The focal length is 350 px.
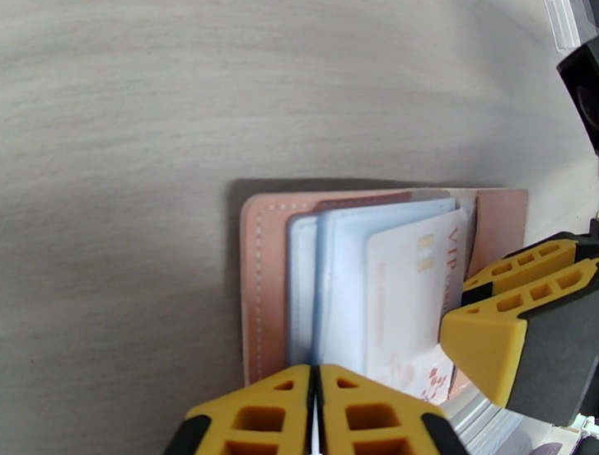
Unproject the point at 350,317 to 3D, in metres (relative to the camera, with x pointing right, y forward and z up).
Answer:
(0.014, 0.093, -0.025)

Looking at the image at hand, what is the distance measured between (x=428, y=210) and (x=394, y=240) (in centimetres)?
1.9

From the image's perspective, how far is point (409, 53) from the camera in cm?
10.8

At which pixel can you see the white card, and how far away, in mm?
(411, 302), 107 mm

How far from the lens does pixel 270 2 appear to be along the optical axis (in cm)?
7.8

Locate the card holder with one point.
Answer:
(264, 283)

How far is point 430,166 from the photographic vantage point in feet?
0.393

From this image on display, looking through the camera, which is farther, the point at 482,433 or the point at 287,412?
the point at 482,433

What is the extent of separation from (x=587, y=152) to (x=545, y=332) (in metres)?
0.378

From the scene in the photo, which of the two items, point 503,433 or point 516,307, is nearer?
point 516,307

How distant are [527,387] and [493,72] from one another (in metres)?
0.147

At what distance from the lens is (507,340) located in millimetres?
88

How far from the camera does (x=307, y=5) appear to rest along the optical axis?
0.084 meters

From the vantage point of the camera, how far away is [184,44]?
6.9 cm

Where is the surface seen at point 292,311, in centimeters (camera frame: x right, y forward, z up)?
(-0.2, 8.6, -2.1)

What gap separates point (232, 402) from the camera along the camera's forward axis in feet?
0.226

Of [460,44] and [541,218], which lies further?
[541,218]

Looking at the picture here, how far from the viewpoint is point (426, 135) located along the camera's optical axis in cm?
11.6

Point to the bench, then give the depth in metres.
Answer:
(126, 94), 0.065 metres
